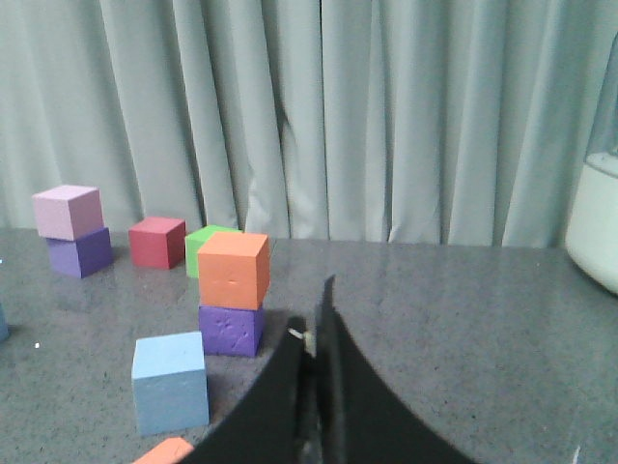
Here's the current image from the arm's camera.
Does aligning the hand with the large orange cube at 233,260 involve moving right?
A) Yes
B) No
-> B) No
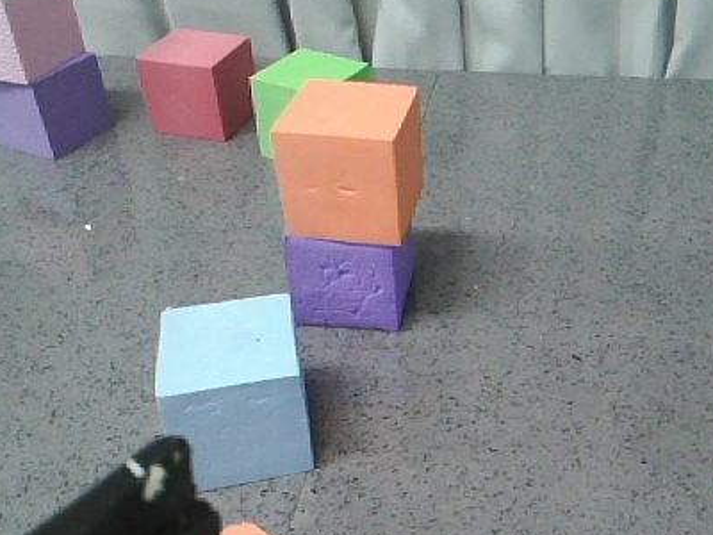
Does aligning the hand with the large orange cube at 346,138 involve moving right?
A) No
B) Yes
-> A) No
